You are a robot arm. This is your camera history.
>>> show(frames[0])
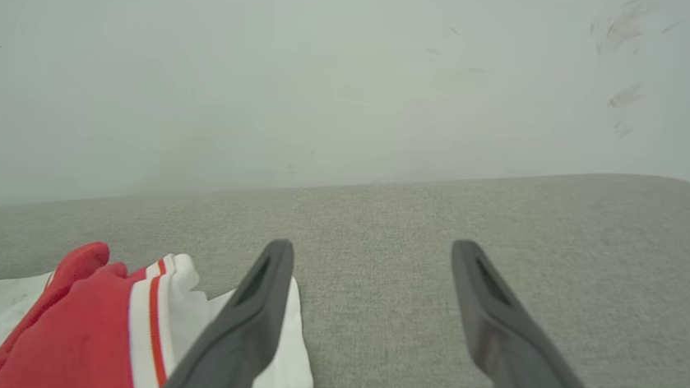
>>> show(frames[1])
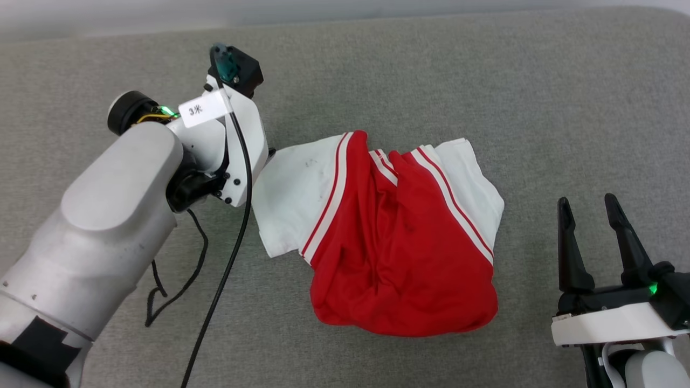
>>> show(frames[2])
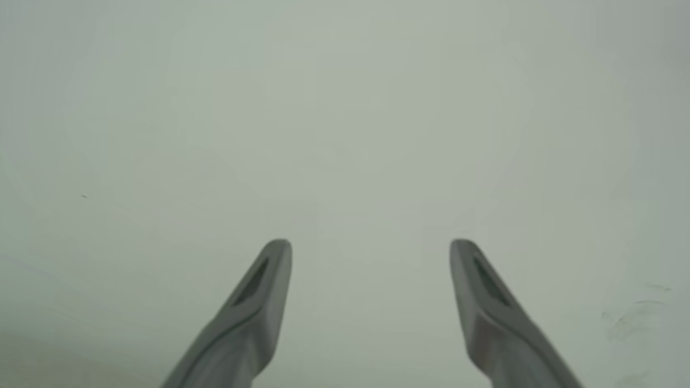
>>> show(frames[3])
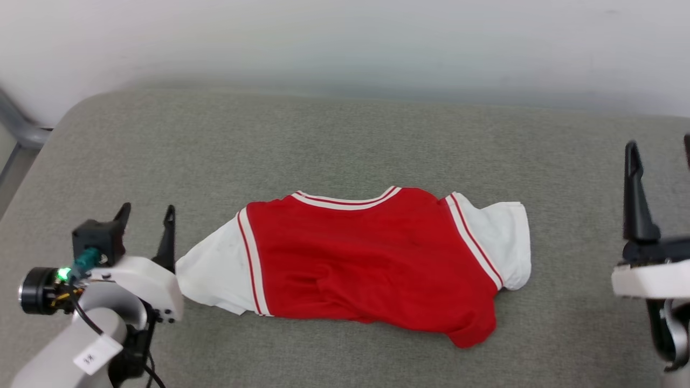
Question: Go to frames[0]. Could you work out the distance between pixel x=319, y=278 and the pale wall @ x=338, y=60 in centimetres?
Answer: roughly 36.5 cm

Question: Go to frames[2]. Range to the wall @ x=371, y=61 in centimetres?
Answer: roughly 55.9 cm

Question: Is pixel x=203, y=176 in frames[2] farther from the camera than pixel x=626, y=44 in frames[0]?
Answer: yes

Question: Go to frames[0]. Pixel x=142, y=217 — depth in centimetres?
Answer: roughly 39.1 cm

